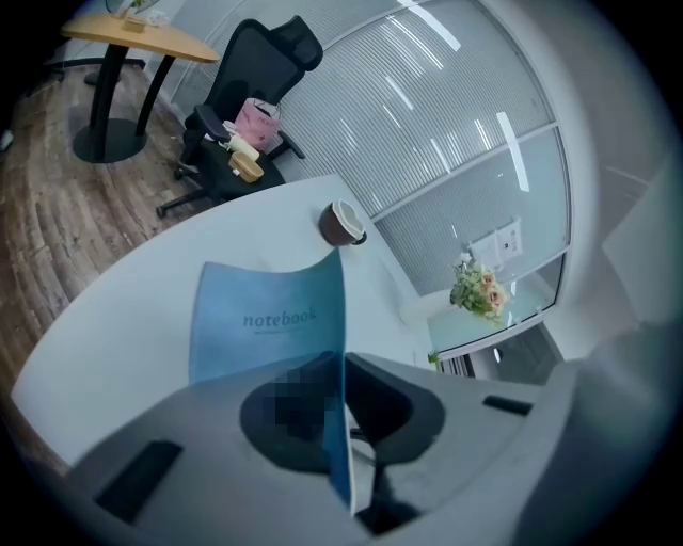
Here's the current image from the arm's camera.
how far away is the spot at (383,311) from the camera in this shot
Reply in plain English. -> It's 421 mm away.
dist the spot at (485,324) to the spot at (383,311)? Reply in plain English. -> I get 1951 mm.
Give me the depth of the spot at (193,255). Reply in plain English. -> 118 mm or so.
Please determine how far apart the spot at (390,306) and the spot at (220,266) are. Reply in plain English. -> Roughly 449 mm.
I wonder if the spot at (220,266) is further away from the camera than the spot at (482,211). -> no
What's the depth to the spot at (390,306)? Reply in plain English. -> Close to 475 mm.
